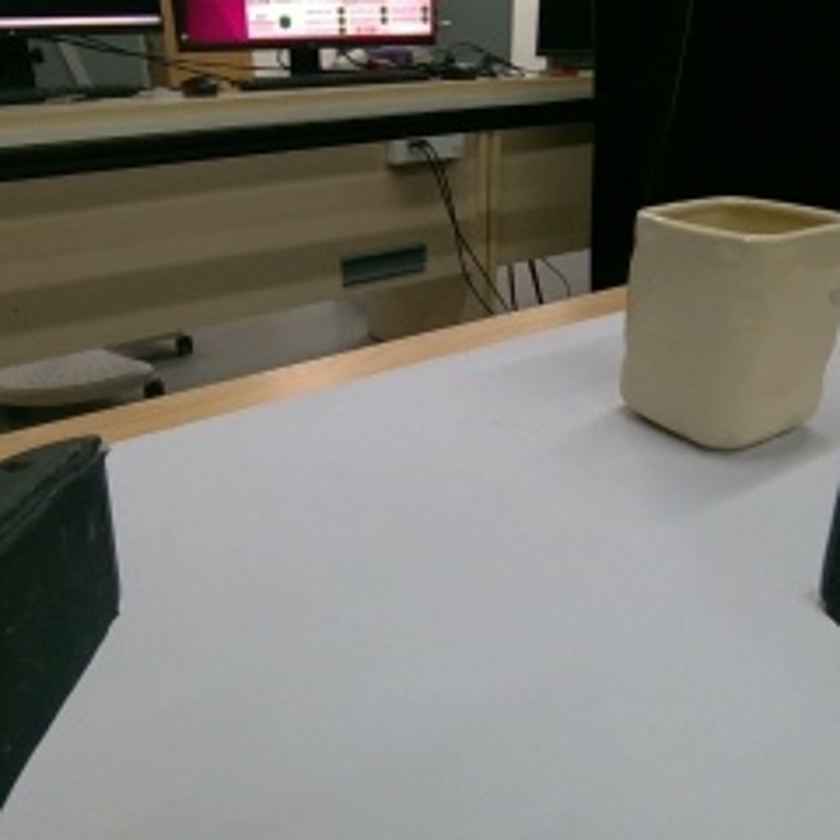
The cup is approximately 0.098 m in width.
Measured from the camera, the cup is 0.327 m away.
